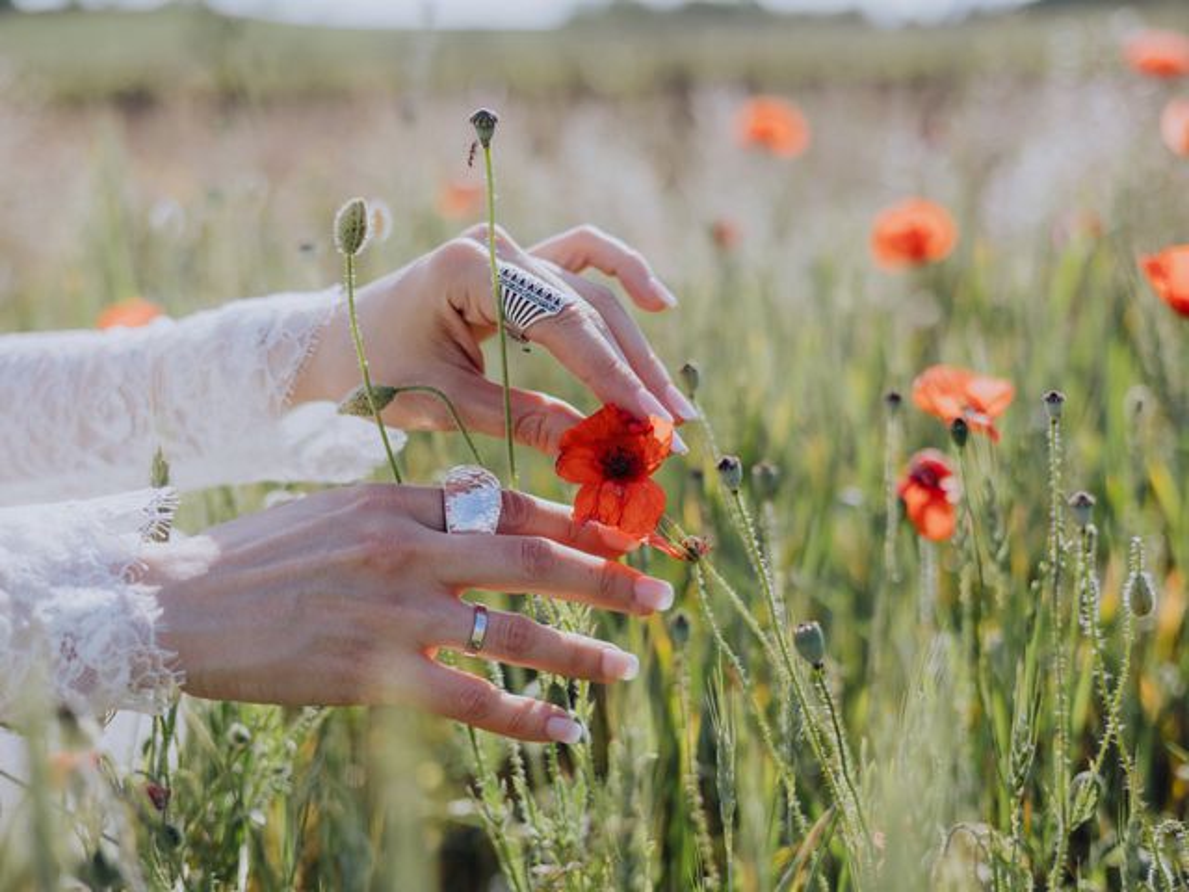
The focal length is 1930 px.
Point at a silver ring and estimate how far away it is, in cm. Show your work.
Pixel: (526, 300)
Edge pixels: (500, 264), (545, 318)
Span in pixels = sqrt((545 - 500)**2 + (318 - 264)**2) = 70 px
True span ~ 2.4 cm
Distance = focal length * true span / span in pixels = 1930 * 2.4 / 70 = 66.2 cm
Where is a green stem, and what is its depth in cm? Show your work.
Pixel: (498, 303)
Edge pixels: (483, 147), (513, 485)
Span in pixels = sqrt((513 - 483)**2 + (485 - 147)**2) = 339 px
True span ~ 10.7 cm
Distance = focal length * true span / span in pixels = 1930 * 10.7 / 339 = 60.9 cm
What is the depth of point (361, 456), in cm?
84.4
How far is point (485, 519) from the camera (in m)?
0.615
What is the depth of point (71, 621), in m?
0.611
